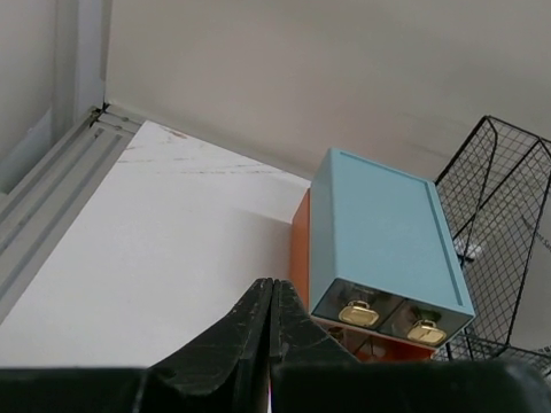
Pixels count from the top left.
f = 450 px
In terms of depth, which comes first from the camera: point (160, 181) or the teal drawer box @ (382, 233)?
The teal drawer box @ (382, 233)
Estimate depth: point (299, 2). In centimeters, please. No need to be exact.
64 cm
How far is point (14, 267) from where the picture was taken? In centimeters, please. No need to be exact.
49 cm
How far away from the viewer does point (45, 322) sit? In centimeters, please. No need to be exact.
45 cm
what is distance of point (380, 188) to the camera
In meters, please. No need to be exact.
0.57 m
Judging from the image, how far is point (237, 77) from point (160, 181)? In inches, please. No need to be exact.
8 in
